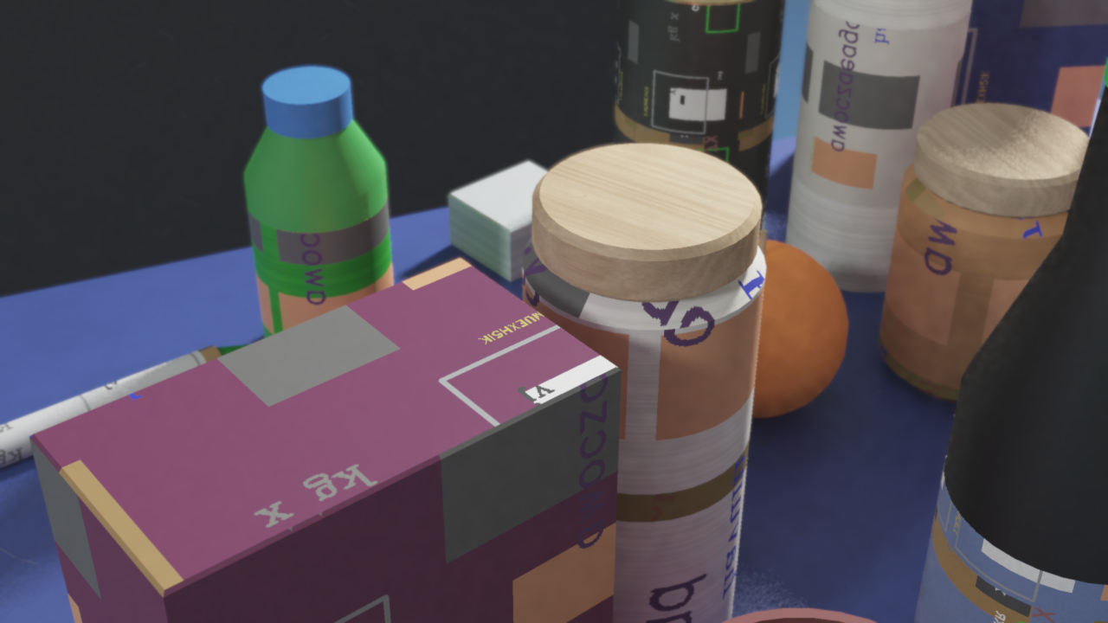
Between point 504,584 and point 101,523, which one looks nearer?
point 101,523

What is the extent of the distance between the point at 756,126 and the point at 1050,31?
0.14 m

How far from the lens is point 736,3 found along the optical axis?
0.56 metres

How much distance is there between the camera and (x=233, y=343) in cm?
57.9

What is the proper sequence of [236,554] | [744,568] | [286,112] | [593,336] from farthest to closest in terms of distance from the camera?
[286,112]
[744,568]
[593,336]
[236,554]

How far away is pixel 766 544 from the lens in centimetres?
48.6

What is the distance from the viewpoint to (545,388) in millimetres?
312

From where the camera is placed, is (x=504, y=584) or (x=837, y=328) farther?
(x=837, y=328)

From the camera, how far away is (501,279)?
0.62 metres

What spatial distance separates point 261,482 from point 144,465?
2.4 cm

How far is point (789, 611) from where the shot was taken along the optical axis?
0.35m

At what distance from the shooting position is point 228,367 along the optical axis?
31.8 cm

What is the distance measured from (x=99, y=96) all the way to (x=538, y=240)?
65.9cm

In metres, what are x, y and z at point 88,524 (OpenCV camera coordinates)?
(-0.089, 0.041, 0.287)

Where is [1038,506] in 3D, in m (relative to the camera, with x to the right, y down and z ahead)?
(0.099, 0.040, 0.306)

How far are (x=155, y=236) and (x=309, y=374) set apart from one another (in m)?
0.74

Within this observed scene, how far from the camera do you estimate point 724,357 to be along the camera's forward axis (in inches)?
14.62

